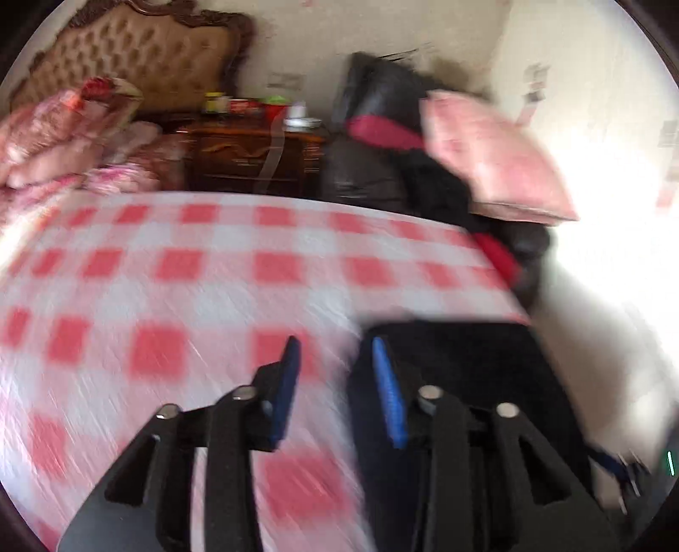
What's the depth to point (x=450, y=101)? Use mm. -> 740
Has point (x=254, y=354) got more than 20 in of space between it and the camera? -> no
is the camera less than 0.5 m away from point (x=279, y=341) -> yes
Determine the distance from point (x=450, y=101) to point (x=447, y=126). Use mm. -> 108
